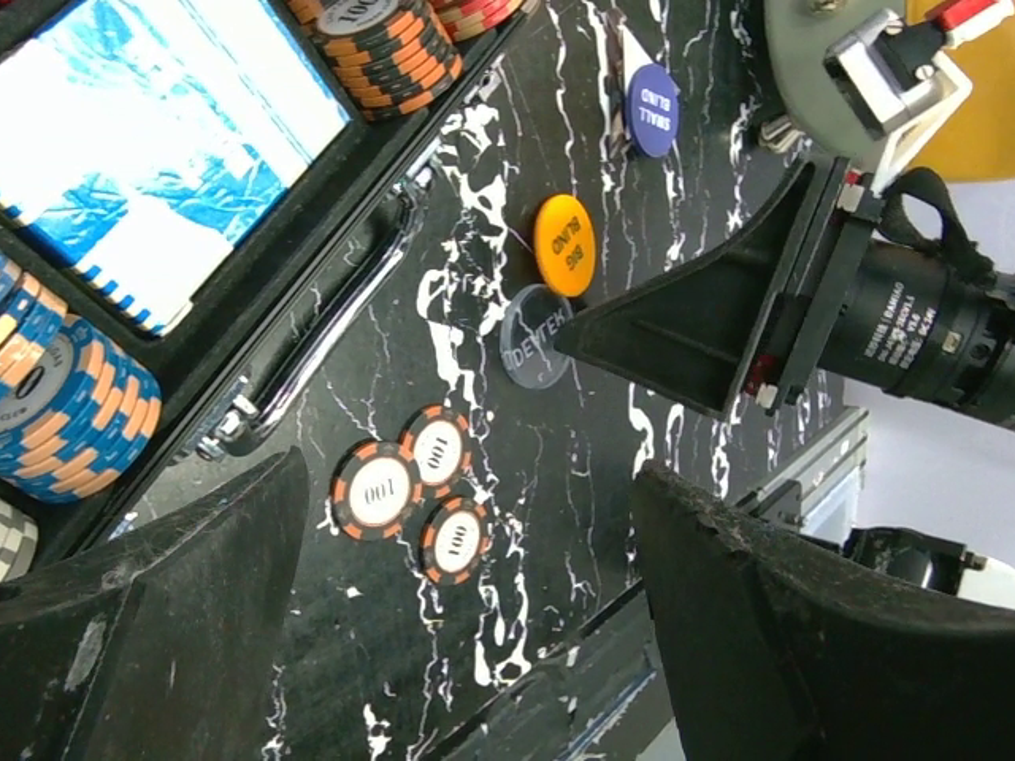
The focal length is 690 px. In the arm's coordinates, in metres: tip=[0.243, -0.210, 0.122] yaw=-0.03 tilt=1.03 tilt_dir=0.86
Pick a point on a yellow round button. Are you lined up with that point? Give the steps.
Yellow round button: at (563, 230)
Where the gripper would land if lowered straight down: (246, 413)
Offset right in the image: about 0.169 m
Offset up in the image: about 0.066 m
Image right, in the arm's axes = (cos(yaw), sin(yaw)) = (cos(-0.03), sin(-0.03)) = (1.000, -0.030)
Image up, in the arm's axes = (-sin(yaw), cos(yaw)) = (0.030, 1.000)
Move = offset right * image right + offset up * image up = 0.169 * (1.000, -0.030) + 0.066 * (0.030, 1.000) = (0.171, 0.061) m
Goal = tip + move = (0.243, -0.210) + (0.171, 0.061) = (0.414, -0.149) m
Length of the move = sqrt(0.171^2 + 0.061^2) = 0.182 m
Lined up (within 0.02 m)? 0.182 >= 0.02, so no
